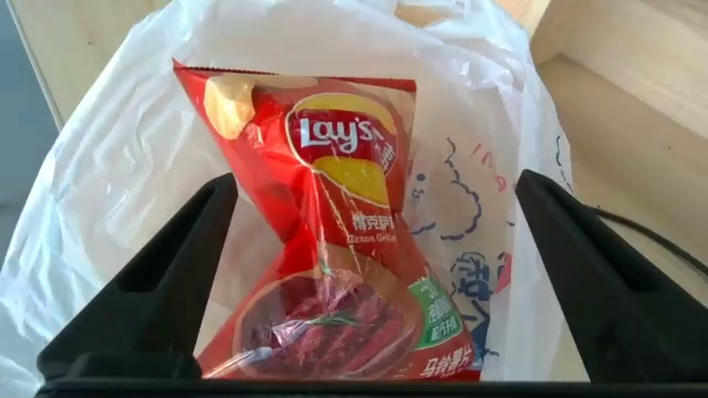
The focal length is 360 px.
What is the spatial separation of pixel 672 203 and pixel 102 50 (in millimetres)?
581

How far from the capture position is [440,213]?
0.281 metres

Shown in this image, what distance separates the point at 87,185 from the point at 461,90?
0.232 meters

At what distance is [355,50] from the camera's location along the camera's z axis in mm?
246

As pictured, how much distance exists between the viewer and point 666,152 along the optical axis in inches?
14.38

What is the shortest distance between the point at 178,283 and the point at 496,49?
0.708ft

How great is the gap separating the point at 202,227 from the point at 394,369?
0.104 m

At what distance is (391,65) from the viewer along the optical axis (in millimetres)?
254

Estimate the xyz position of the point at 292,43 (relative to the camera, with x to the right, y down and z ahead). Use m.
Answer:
(-0.039, -0.099, 0.231)

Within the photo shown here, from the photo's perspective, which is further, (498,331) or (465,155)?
(465,155)

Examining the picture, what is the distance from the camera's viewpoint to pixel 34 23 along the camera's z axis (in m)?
0.393

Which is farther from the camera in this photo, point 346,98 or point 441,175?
point 441,175

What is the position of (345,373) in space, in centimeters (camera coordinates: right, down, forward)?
(-0.3, 6.9, 14.2)

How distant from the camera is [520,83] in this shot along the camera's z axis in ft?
0.682

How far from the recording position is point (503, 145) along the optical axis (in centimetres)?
22.0

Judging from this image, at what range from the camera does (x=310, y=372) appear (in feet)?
0.450

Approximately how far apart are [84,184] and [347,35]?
178 mm

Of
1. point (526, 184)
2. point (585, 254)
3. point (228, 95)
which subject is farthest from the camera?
point (228, 95)

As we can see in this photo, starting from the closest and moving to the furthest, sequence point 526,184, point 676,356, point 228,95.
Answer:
point 676,356, point 526,184, point 228,95

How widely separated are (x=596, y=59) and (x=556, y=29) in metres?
0.054

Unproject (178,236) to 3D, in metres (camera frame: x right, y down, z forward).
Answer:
(-0.043, 0.009, 0.089)

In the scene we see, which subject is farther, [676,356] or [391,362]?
[391,362]

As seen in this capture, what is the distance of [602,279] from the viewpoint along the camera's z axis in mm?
78
